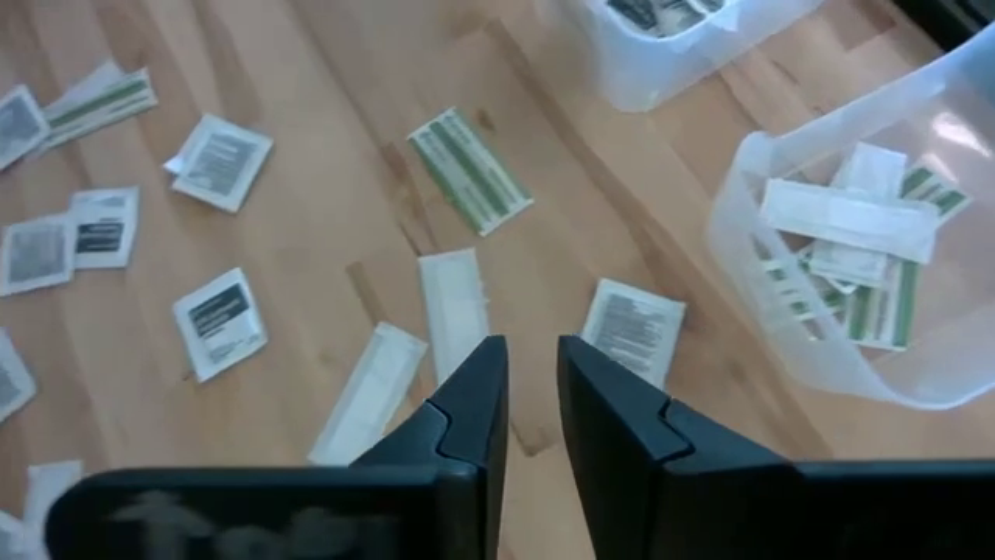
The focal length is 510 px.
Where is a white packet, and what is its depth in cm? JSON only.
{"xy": [219, 319], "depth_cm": 31.5}
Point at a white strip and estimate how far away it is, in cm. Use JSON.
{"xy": [381, 378], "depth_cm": 29.9}
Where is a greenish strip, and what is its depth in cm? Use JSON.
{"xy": [140, 86], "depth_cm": 36.7}
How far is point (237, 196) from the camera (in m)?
0.335
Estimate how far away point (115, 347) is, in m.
0.317
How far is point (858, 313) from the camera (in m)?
0.271
